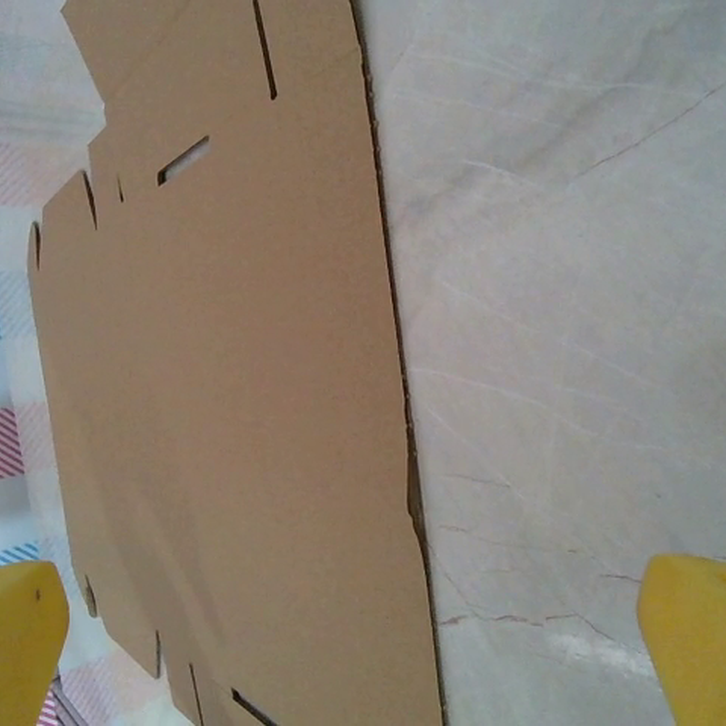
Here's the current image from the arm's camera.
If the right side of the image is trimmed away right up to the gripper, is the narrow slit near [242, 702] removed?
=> No
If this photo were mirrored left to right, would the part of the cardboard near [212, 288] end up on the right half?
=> Yes
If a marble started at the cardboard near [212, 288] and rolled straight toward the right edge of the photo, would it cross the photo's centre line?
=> Yes
